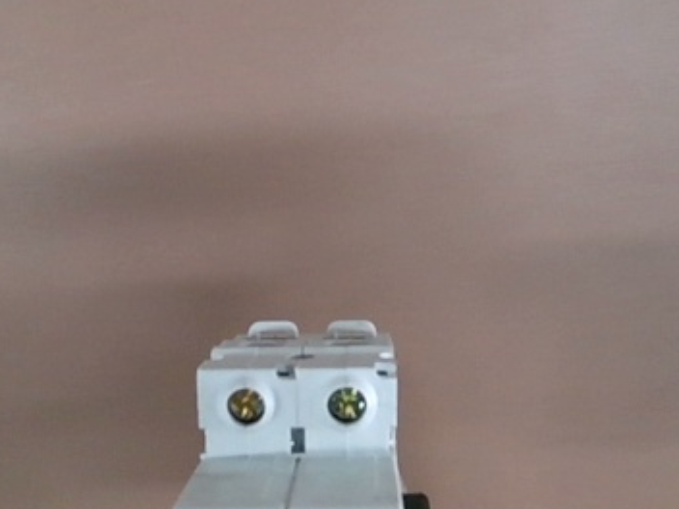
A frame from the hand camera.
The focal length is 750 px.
pixel <155, 141> camera depth - 275 mm.
real distance pixel <419, 405> to pixel <93, 166> - 152 mm.
pixel <245, 201> → pixel <155, 141> length - 39 mm.
pixel <155, 475> distance from viewpoint - 299 mm.
pixel <382, 498>-to-pixel <245, 201> depth gap - 157 mm.
pixel <419, 405> range from camera - 287 mm.
pixel <130, 263> depth from viewpoint - 284 mm.
